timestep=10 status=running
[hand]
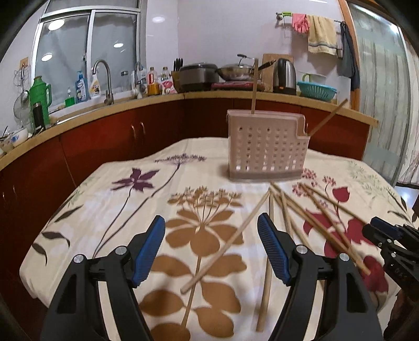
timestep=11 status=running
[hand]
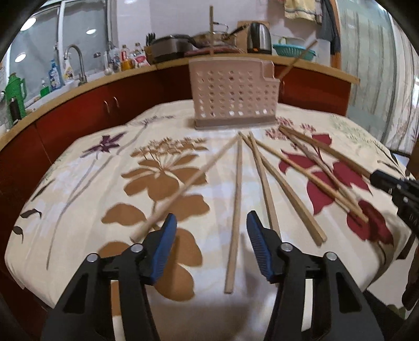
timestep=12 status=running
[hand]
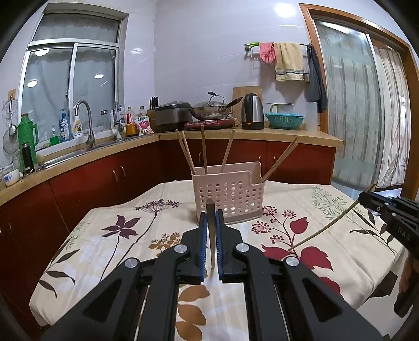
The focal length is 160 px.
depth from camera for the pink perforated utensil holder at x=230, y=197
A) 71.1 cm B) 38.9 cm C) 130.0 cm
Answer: B) 38.9 cm
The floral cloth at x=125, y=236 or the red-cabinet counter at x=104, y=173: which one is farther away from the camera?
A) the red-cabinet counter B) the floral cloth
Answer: A) the red-cabinet counter
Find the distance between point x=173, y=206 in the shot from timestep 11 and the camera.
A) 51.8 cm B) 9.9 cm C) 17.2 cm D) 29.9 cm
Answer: C) 17.2 cm
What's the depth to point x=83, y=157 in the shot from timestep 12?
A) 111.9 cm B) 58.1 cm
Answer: B) 58.1 cm
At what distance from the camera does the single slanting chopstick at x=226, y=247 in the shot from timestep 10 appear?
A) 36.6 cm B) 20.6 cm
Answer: B) 20.6 cm
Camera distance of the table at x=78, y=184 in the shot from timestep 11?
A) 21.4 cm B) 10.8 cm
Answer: A) 21.4 cm
